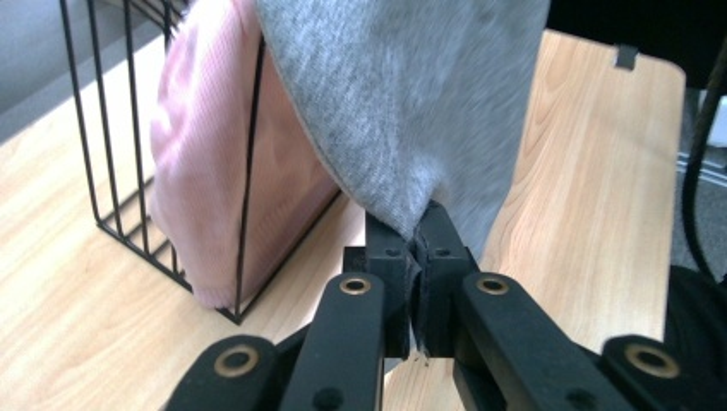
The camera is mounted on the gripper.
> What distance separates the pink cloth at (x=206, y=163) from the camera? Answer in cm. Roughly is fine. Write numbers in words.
seventeen centimetres
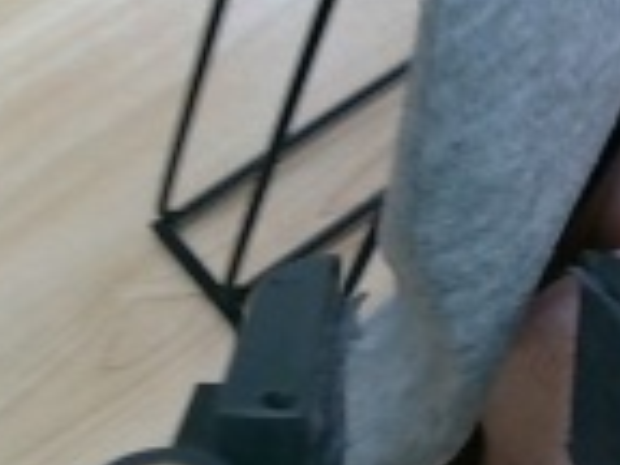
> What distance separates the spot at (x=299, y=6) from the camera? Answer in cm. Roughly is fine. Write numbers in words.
twenty-nine centimetres
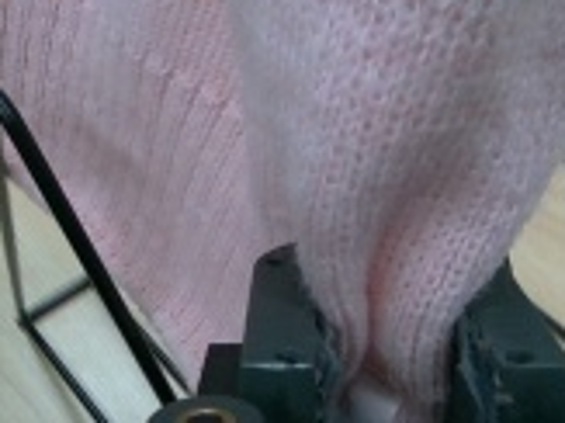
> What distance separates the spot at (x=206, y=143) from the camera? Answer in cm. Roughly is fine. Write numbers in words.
thirteen centimetres
